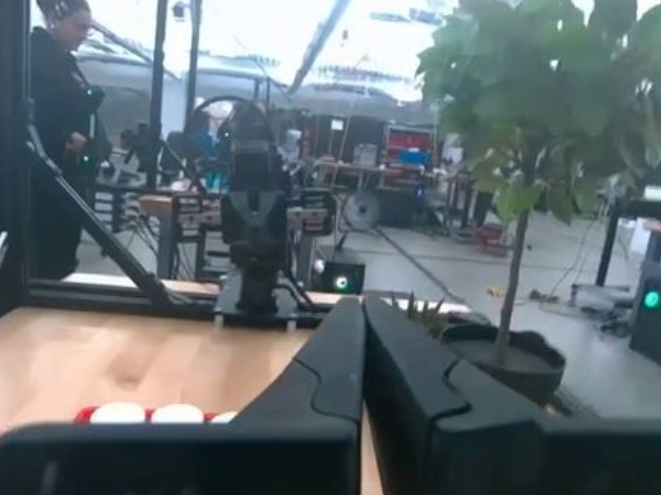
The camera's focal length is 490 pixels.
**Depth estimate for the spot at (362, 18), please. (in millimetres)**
4097 millimetres

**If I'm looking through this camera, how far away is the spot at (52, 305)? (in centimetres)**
72.4 centimetres

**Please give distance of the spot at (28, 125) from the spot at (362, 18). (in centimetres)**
390.4 centimetres

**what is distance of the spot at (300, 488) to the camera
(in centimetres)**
3.5 centimetres

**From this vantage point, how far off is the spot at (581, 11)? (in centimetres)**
36.8 centimetres

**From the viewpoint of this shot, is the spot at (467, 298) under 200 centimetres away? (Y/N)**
N

